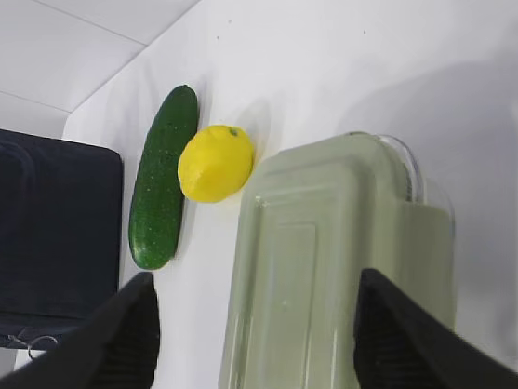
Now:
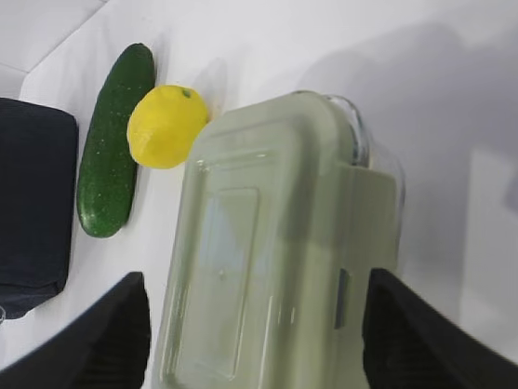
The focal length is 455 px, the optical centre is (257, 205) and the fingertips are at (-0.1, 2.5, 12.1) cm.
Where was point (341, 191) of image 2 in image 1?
[400, 227]
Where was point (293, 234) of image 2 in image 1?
[354, 267]
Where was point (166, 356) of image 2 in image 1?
[231, 385]
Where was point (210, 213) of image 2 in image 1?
[270, 247]
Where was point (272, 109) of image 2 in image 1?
[327, 149]
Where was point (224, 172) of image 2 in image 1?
[282, 208]
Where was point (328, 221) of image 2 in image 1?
[389, 255]
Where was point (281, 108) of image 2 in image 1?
[335, 148]
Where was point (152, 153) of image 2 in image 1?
[201, 188]
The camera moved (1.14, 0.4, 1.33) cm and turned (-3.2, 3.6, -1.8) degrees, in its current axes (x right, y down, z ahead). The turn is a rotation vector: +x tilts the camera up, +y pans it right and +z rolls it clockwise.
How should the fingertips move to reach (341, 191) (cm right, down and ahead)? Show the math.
In image 1: (400, 227)
Lens distortion: small
With the camera's turn undone = (400, 227) rotated by (3.2, -3.6, 1.8) degrees = (369, 205)
Disparity in x = 369 - 341 = 28 px
Pixels from centre = 369 - 257 = 112 px
Depth = (focal length * move right - pixels from centre * move ahead) / disparity = (455 * 1.14 - 112 * 1.33) / 28 = (518.7 - 148.96) / 28 = 369.74 / 28 = 13.2 cm
Right of the camera = (x - centre x) * depth / focal length = (341 - 257) * 13.2 / 455 = 2.4 cm
Down from the camera = (y - centre y) * depth / focal length = (191 - 205) * 13.2 / 455 = -0.4 cm
Offset = (right, down, depth) - fingertips = (2.4, -0.4, 13.2) - (-0.1, 2.5, 12.1) = (2.5, -2.9, 1.1) cm
Is that point where the fingertips would close? no
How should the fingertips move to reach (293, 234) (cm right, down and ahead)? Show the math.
In image 1: (354, 267)
Lens distortion: small
With the camera's turn undone = (354, 267) rotated by (3.2, -3.6, 1.8) degrees = (322, 243)
Disparity in x = 322 - 293 = 29 px
Pixels from centre = 322 - 257 = 65 px
Depth = (focal length * move right - pixels from centre * move ahead) / disparity = (455 * 1.14 - 65 * 1.33) / 29 = (518.7 - 86.45) / 29 = 432.25 / 29 = 14.9 cm
Right of the camera = (x - centre x) * depth / focal length = (293 - 257) * 14.9 / 455 = 1.2 cm
Down from the camera = (y - centre y) * depth / focal length = (234 - 205) * 14.9 / 455 = 0.9 cm
Offset = (right, down, depth) - fingertips = (1.2, 0.9, 14.9) - (-0.1, 2.5, 12.1) = (1.3, -1.6, 2.8) cm
Is that point where the fingertips would close? no
